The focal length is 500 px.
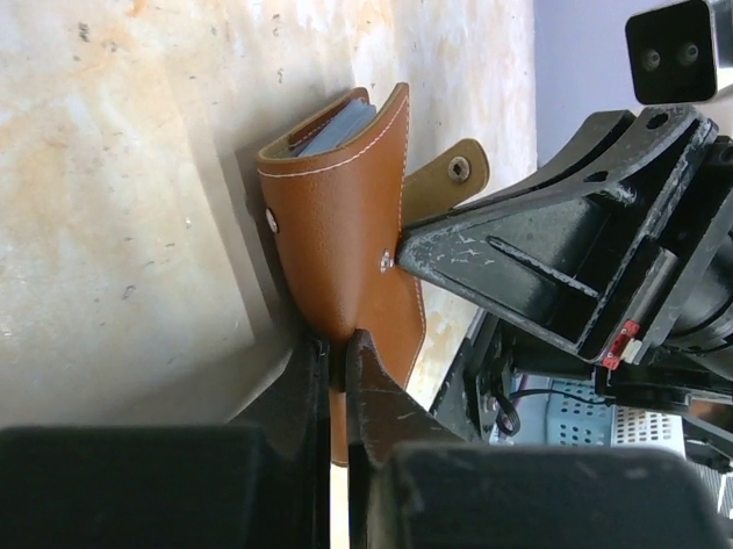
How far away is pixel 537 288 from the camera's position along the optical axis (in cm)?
20.2

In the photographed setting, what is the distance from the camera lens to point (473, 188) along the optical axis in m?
0.194

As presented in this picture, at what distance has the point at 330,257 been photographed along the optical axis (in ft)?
0.423

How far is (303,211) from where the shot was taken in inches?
4.78

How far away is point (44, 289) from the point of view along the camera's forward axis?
0.083 m

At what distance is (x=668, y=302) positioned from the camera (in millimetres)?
191

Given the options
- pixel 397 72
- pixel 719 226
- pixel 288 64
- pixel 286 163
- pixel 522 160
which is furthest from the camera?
pixel 522 160

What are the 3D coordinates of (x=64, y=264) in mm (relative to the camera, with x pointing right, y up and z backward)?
(-54, 2, -86)

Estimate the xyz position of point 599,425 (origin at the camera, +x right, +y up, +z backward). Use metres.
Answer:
(0.309, -0.201, -0.681)

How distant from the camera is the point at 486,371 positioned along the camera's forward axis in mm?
350

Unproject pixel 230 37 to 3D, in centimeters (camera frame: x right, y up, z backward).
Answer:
(-3.4, 5.8, -12.1)

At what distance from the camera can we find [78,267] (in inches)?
3.47

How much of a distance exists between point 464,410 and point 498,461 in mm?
314

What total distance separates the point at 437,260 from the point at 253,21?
0.100 metres

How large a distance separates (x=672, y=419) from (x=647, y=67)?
592mm

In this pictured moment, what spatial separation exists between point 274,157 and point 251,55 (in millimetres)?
29

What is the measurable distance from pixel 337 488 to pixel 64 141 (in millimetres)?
76

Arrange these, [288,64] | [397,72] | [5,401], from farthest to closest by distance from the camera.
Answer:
1. [397,72]
2. [288,64]
3. [5,401]

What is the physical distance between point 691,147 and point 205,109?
174 mm

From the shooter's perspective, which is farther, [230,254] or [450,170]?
[450,170]

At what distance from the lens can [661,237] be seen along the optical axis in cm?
20.4

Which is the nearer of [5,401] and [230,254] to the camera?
[5,401]

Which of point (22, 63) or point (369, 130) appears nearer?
point (22, 63)
